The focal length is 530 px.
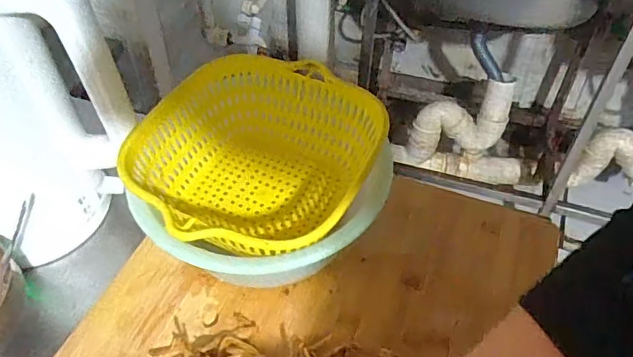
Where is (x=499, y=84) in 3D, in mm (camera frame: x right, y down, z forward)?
(450, -232, 1307)

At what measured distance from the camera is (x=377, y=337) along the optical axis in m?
0.438

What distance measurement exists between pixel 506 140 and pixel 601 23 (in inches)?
16.92

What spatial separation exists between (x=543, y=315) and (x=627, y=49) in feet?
2.891

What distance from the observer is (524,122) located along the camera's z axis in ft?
4.913

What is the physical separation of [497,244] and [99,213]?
390 mm

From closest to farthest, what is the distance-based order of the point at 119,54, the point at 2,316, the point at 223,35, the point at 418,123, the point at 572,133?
the point at 2,316 < the point at 119,54 < the point at 223,35 < the point at 418,123 < the point at 572,133

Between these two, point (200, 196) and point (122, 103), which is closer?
point (122, 103)

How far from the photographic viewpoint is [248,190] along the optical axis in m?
0.498

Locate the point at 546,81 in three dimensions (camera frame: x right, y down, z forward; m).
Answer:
(0.648, -0.273, 1.493)

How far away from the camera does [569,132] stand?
1.509 meters

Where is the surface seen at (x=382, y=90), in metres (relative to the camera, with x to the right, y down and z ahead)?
(0.198, -0.262, 1.592)

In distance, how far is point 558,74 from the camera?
1.461m

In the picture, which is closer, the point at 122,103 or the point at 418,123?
the point at 122,103

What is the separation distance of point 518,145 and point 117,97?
1433 mm

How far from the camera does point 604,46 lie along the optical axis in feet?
4.502

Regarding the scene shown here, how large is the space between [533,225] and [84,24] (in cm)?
42.9

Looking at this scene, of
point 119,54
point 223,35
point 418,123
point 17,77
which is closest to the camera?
point 17,77

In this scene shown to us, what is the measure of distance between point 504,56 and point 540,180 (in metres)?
0.359

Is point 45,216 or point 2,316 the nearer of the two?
point 2,316

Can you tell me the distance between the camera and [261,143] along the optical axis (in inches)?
21.08

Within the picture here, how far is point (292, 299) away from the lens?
1.522 ft

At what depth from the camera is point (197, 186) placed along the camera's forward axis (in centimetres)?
49.7
